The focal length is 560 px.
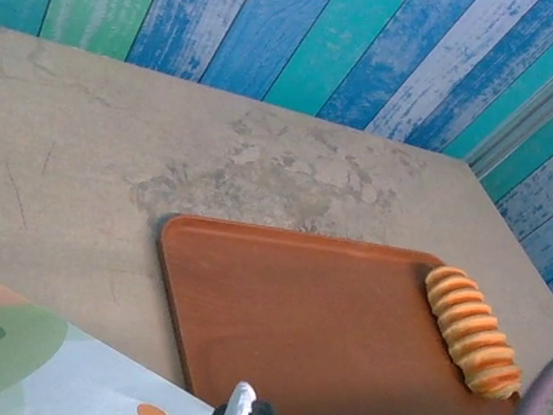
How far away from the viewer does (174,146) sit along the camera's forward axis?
53.8cm

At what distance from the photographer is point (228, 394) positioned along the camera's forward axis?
38.6 centimetres

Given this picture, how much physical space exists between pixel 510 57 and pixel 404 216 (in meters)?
0.309

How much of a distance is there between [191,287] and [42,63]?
0.844 feet

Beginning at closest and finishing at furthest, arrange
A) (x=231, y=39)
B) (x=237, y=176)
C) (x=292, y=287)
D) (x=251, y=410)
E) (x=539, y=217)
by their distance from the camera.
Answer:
(x=251, y=410) → (x=292, y=287) → (x=237, y=176) → (x=231, y=39) → (x=539, y=217)

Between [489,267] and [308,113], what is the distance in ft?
1.039

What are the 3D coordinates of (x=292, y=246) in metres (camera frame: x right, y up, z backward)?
(0.015, -0.037, -0.536)

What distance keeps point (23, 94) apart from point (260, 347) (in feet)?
0.955

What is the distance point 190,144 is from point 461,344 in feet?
1.088

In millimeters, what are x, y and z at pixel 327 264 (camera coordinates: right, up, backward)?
(49, -56, -548)

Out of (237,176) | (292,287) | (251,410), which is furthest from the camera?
(237,176)

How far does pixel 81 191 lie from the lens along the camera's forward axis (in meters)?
0.433

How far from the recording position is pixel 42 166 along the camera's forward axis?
16.75 inches

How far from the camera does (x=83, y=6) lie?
1.786ft

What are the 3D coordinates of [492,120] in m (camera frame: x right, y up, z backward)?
(0.348, 0.140, -0.932)

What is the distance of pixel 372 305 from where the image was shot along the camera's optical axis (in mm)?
546

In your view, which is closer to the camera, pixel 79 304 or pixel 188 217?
pixel 79 304

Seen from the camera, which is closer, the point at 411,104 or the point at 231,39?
the point at 231,39

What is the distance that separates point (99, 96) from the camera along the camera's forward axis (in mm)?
522

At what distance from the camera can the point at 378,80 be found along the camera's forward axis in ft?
2.538

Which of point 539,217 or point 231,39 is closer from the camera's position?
point 231,39

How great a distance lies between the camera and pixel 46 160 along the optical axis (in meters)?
0.433

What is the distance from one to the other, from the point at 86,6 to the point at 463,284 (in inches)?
18.80
